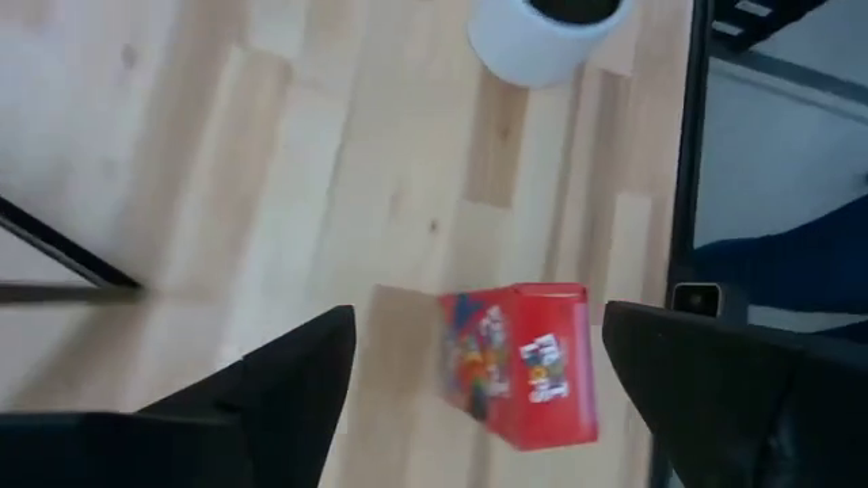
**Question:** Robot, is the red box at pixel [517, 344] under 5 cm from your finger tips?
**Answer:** No

